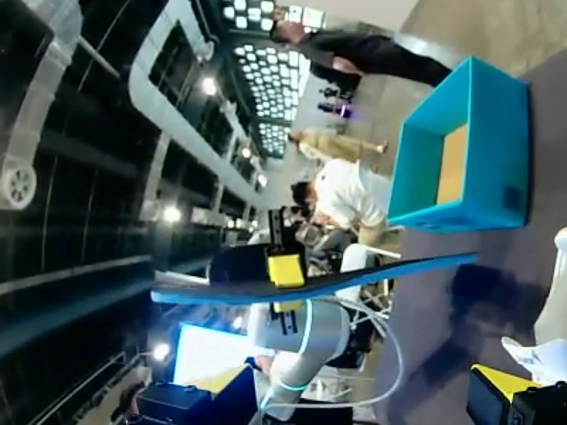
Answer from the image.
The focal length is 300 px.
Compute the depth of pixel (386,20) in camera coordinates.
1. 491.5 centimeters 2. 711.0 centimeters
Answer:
1. 491.5 centimeters
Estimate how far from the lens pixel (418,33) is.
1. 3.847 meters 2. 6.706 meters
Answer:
1. 3.847 meters
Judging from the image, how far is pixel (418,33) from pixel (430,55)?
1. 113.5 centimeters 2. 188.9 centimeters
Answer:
1. 113.5 centimeters
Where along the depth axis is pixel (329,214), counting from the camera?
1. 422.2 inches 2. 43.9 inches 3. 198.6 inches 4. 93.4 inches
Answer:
4. 93.4 inches
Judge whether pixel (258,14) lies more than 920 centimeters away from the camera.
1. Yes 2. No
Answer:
2. No
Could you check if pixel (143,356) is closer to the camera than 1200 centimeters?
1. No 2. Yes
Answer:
2. Yes
